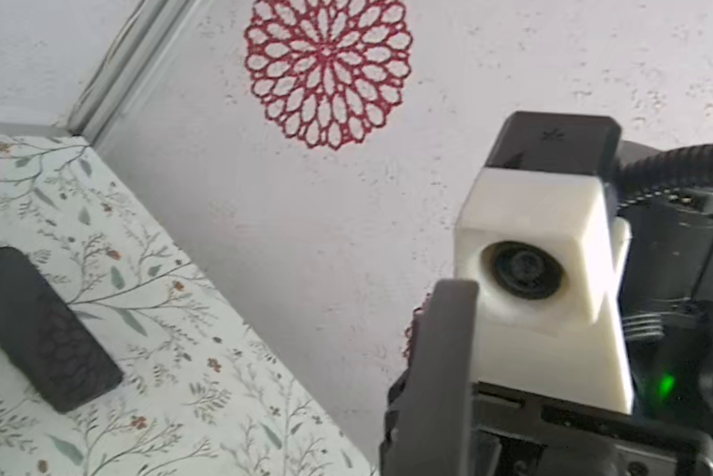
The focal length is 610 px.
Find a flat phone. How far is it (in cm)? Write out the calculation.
Position in the image: (30, 338)
Edge pixels: (1, 350), (62, 299)
Apparent size = sqrt((62 - 1)^2 + (350 - 299)^2) = 80 px
Real size ≈ 6.6 cm
Distance = focal length * real size / apparent size = 610 * 6.6 / 80 = 50.3 cm
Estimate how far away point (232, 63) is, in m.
0.748
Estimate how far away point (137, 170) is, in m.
0.798
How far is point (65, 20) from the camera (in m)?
0.659
